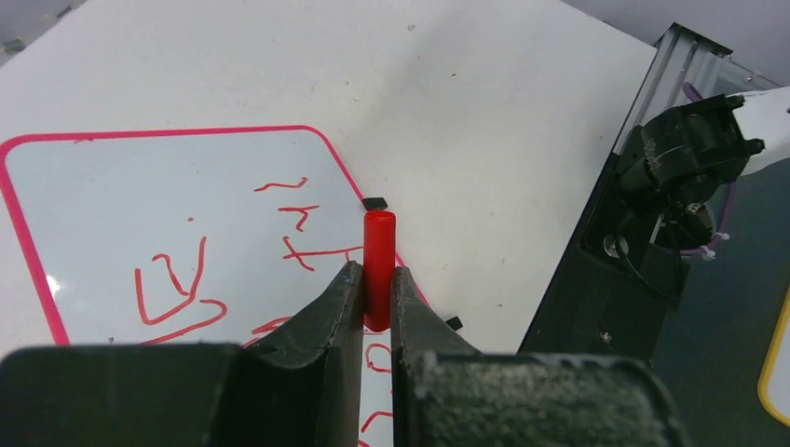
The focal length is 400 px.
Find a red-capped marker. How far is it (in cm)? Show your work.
Position in the image: (379, 219)
Edge pixels: (379, 210), (379, 331)
Size in the image = 331 - 210 = 121 px
Actual size ~ 4.2 cm
Distance = focal length * actual size / size in the image = 400 * 4.2 / 121 = 13.9 cm
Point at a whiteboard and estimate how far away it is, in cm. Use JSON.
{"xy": [187, 228], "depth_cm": 30.6}
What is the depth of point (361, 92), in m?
0.515
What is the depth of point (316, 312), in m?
0.097
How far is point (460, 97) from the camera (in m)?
0.525
